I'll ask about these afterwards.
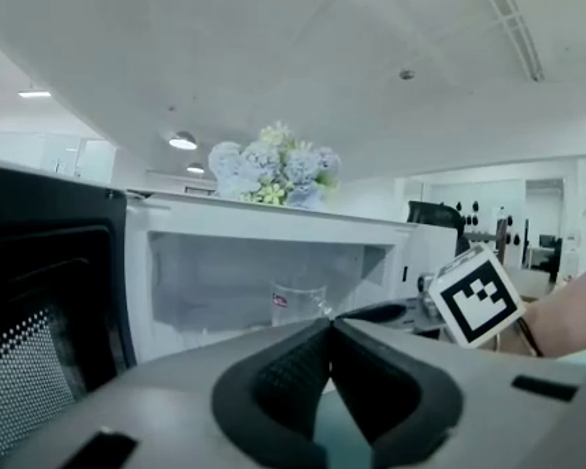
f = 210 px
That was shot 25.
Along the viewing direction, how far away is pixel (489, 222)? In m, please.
Around 3.45 m
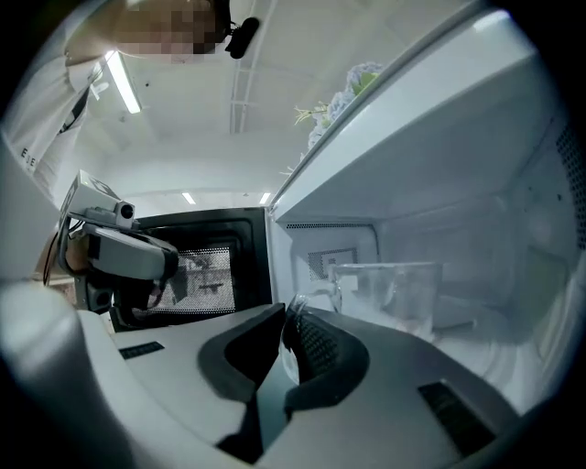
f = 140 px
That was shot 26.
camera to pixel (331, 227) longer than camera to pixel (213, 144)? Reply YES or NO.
NO
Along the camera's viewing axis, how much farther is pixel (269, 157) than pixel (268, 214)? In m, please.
Around 2.46 m
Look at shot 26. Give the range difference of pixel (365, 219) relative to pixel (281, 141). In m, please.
Around -2.38 m
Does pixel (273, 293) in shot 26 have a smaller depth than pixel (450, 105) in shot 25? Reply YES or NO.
YES
